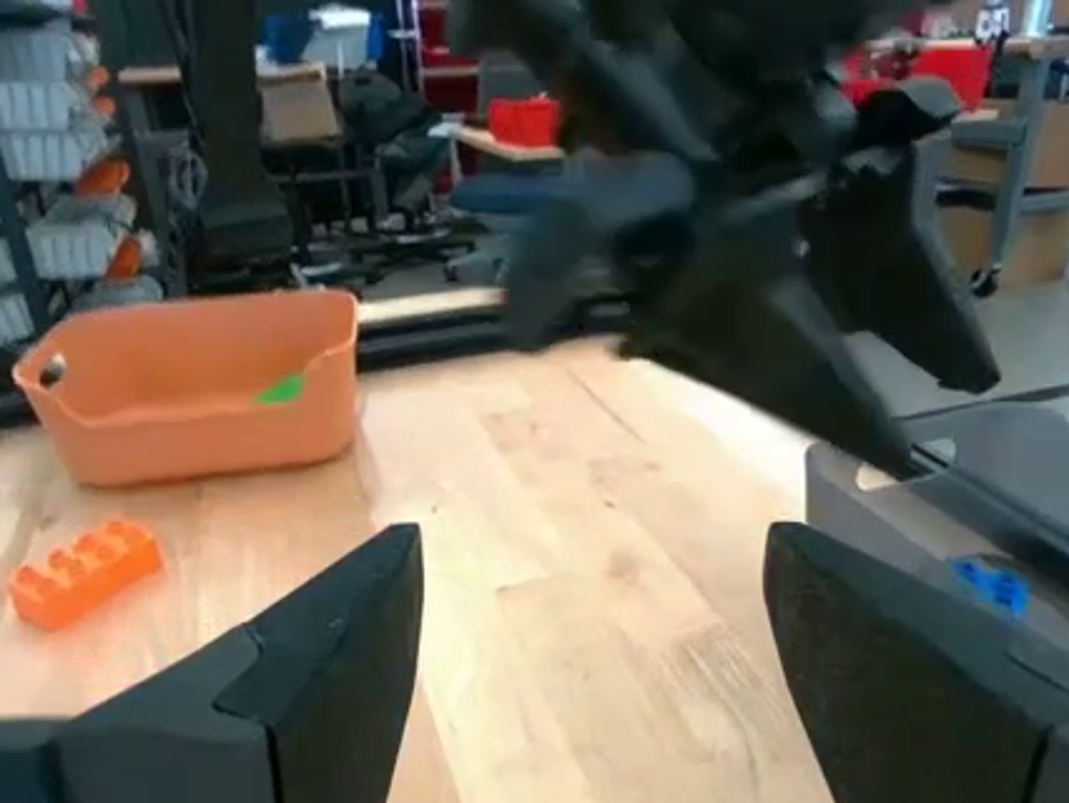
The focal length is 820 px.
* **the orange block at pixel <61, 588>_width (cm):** 3
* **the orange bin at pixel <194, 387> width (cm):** 18
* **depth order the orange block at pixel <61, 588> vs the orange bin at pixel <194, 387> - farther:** orange bin
